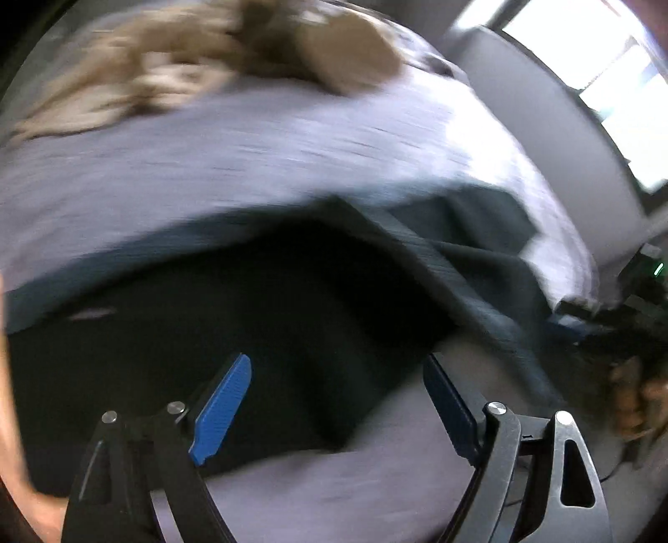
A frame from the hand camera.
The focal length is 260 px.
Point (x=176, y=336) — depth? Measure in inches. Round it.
6 inches.
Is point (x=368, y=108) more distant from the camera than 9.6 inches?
Yes.
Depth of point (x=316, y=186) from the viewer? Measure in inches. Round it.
10 inches.
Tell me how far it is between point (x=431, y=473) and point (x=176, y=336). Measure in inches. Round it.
10 inches.
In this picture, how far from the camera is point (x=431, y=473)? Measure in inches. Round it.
7 inches.
